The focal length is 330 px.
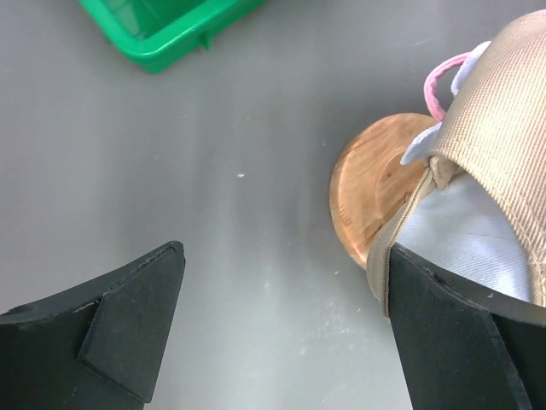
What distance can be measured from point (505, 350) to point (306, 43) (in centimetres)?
29.6

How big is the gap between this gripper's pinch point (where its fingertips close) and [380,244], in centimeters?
4.4

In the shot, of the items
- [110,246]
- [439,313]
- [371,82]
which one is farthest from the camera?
[371,82]

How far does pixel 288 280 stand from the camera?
285 millimetres

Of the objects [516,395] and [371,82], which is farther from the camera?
[371,82]

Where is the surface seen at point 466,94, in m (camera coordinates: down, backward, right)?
(-0.042, -0.125, 0.072)

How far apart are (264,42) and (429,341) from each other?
0.896 ft

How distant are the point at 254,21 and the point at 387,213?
204 mm

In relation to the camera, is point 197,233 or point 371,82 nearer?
point 197,233

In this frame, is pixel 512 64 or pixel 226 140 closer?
pixel 512 64

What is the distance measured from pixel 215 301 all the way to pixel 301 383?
4.07 inches

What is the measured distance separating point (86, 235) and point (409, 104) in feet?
1.01

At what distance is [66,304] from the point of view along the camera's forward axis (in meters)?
0.08

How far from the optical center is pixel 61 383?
70mm

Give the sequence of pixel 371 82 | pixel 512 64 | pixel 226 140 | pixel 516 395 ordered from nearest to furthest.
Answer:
pixel 516 395
pixel 512 64
pixel 226 140
pixel 371 82

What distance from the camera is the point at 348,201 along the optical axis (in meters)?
0.28

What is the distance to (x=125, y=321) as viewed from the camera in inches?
3.77

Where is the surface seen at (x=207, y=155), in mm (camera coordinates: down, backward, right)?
(-41, -274, -57)

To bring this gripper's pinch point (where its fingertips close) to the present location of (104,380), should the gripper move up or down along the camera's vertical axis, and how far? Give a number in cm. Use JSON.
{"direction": "down", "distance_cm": 2.6}

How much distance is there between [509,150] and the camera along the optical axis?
11.4 centimetres

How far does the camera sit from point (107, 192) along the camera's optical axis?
254mm

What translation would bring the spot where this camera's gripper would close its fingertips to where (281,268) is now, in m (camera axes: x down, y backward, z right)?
(0.034, -0.134, 0.002)

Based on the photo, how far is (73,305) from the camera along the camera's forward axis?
78 mm

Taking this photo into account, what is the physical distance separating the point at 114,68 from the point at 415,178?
10.38 inches

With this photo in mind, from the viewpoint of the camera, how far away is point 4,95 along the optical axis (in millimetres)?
242

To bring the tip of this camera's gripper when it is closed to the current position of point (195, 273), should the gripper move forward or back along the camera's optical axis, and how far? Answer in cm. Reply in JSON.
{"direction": "forward", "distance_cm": 11.7}

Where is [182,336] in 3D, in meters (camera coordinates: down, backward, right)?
(0.104, -0.262, -0.075)
